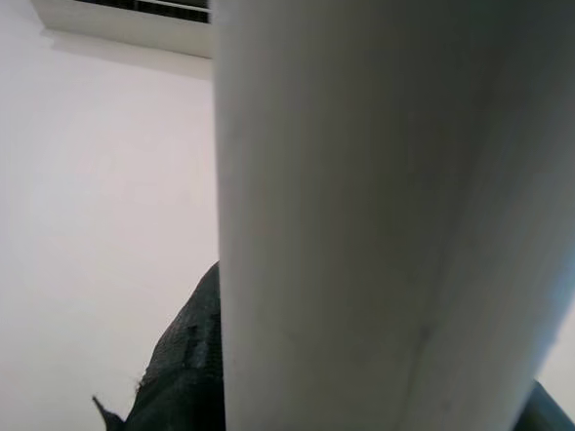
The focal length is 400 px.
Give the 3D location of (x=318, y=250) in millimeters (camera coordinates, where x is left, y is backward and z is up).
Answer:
(-4, -56, -5)

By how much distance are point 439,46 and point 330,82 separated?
0.013m

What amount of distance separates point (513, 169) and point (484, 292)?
18mm

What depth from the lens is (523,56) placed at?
0.149 ft

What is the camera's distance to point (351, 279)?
57mm

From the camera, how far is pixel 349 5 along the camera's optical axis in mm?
47

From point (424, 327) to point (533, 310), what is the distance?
0.055ft

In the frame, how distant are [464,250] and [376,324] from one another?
0.016 metres

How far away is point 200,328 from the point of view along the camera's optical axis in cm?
6.7

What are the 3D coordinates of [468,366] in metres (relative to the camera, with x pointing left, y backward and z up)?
(-0.027, -0.059, -0.022)

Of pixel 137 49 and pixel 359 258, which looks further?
pixel 137 49

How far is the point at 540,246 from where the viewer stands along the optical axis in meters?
0.054

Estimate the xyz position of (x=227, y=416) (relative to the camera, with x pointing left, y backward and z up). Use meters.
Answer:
(0.010, -0.067, -0.034)

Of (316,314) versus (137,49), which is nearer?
(316,314)

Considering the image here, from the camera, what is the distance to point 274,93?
53 mm

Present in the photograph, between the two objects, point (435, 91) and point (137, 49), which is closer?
point (435, 91)

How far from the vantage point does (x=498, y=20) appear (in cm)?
4.5

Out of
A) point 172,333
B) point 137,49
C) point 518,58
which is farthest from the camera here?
point 137,49

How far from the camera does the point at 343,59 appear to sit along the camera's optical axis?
4.9cm

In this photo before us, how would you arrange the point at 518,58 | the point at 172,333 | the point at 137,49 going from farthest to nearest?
the point at 137,49
the point at 172,333
the point at 518,58

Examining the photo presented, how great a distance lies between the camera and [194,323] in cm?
6.8
